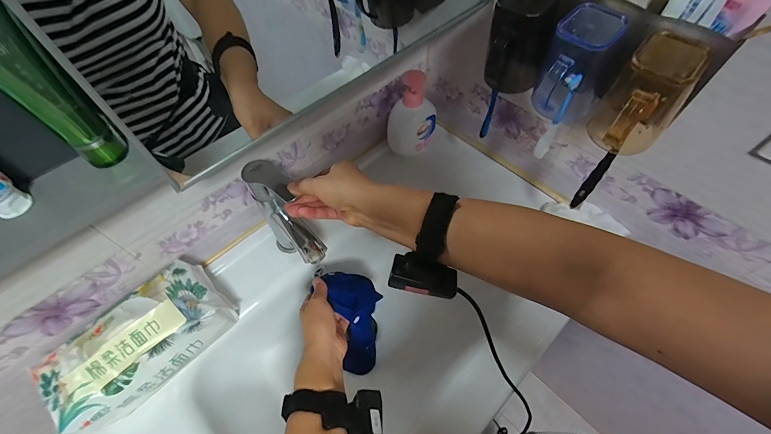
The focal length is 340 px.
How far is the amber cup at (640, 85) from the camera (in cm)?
35.5
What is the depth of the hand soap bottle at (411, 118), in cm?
65.9
